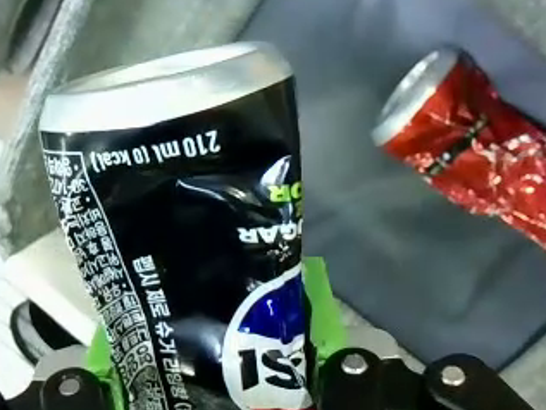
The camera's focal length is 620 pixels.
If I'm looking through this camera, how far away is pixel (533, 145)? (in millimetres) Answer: 236 mm.
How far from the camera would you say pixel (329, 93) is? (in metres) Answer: 0.287 m.
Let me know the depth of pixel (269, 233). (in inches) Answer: 4.2 in.
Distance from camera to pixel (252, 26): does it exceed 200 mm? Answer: Yes.
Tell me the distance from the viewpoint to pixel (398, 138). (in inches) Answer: 9.4 in.
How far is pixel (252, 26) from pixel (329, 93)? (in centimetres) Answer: 4.7 cm.
